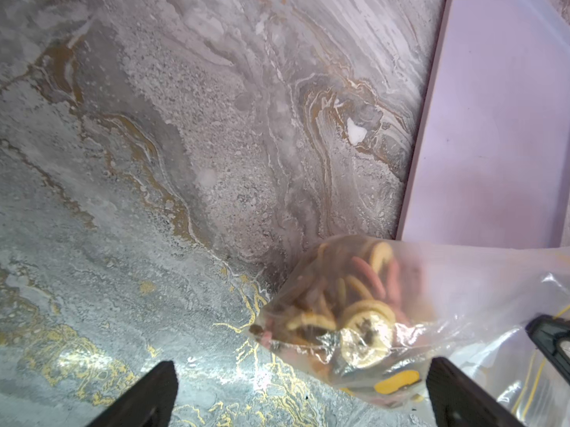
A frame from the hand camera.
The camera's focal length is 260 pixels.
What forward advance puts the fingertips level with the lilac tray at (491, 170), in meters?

The fingertips would draw even with the lilac tray at (491, 170) after a forward move of 0.224 m.

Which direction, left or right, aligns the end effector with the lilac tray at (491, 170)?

With respect to the fingers, the lilac tray at (491, 170) is located on the right.

